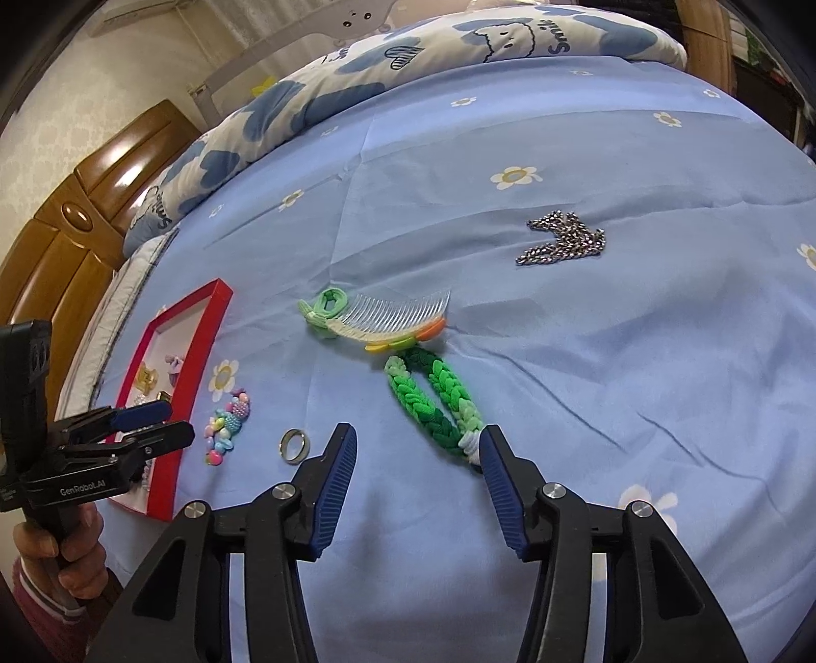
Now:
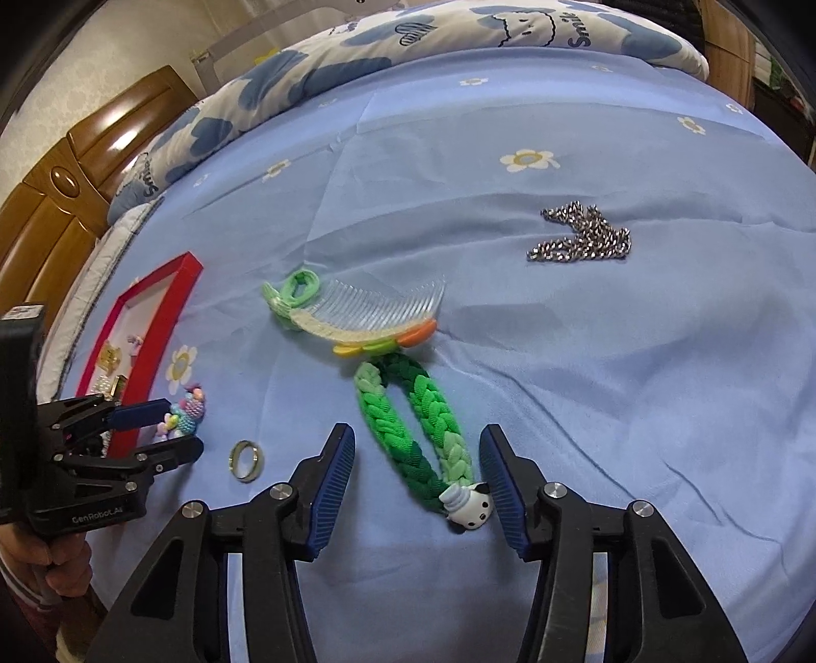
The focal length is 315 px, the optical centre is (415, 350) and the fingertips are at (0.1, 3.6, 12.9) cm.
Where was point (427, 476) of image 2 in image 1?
[448, 430]
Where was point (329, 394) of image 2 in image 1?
[362, 384]
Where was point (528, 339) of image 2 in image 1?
[520, 327]
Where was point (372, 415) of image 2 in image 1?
[402, 392]
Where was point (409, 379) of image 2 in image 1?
[428, 364]
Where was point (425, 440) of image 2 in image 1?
[444, 408]
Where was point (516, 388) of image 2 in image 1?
[511, 365]
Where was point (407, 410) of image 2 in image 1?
[428, 388]
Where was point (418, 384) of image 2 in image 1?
[435, 366]
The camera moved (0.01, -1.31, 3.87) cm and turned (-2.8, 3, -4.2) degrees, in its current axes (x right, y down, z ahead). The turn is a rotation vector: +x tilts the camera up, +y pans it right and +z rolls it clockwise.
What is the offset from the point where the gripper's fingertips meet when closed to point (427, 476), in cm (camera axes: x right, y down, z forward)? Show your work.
Match in image 1: (448, 430)
Lens distortion: too large to triangulate
Depth: about 11.4 cm
Right of the camera: about 0.5 cm
Down from the camera: about 4.9 cm
From the fingertips = (right, down, depth) - fingertips = (0.5, 4.9, 11.4) - (0.1, 3.6, 12.9) = (0.4, 1.3, -1.5) cm
Between the fingers? yes
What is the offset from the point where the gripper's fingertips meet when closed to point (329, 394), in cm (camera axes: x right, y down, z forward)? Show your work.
Match in image 1: (362, 384)
Lens distortion: small
Corrected for the turn = (362, 384) rotated by (2.8, -3, 4.2) degrees = (343, 364)
Disparity in y = 364 - 394 = -30 px
Pixels from centre = 364 - 350 = 14 px
Depth = (focal length * move down - pixels from centre * move ahead) / disparity = (315 * (-1.31) - 14 * 3.87) / (-30) = (-412.65 - 54.18) / (-30) = -466.83 / (-30) = 15.6 cm
Right of the camera: about -4.4 cm
Down from the camera: about 2.3 cm
From the fingertips = (right, down, depth) - fingertips = (-4.4, 2.3, 15.6) - (0.1, 3.6, 12.9) = (-4.5, -1.3, 2.7) cm
Between the fingers? no
